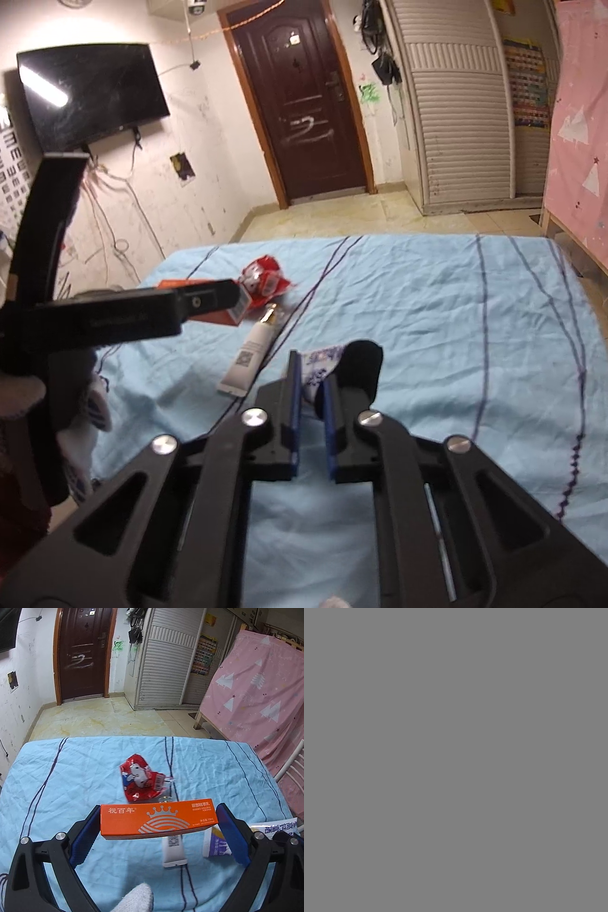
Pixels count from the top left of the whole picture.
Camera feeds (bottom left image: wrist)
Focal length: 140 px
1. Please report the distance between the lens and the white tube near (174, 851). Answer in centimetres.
13.7 centimetres.
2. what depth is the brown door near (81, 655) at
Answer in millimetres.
1533 millimetres.
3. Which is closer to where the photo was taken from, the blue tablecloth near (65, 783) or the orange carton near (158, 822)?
The orange carton.
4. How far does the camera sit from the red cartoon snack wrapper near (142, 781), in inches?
7.1 inches.
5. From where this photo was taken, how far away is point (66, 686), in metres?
1.770 metres.
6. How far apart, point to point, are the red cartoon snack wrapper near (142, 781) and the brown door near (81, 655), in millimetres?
2351 millimetres.
